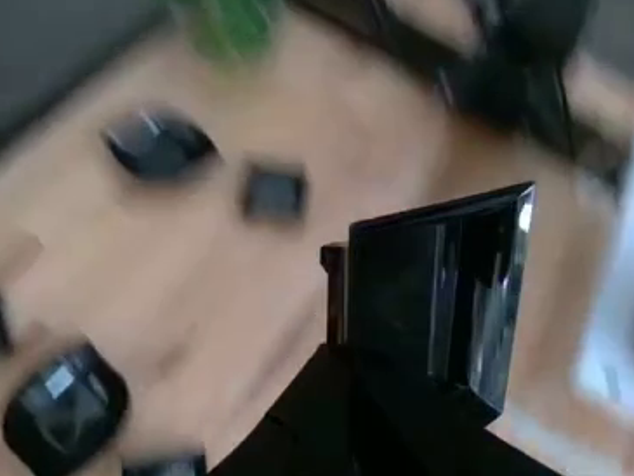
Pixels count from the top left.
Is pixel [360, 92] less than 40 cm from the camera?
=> Nope
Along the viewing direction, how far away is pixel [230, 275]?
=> Roughly 51.5 cm
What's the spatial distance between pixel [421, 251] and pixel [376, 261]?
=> Roughly 1.1 cm
